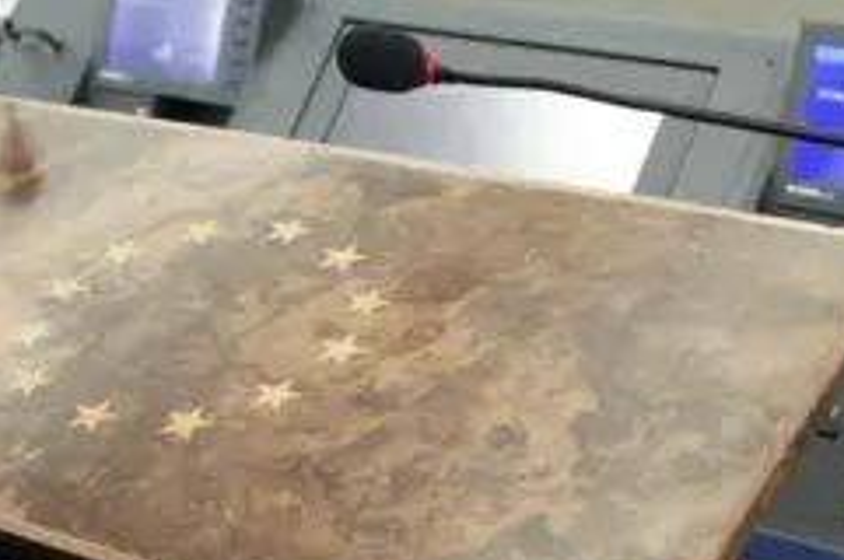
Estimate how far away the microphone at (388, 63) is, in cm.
94.9
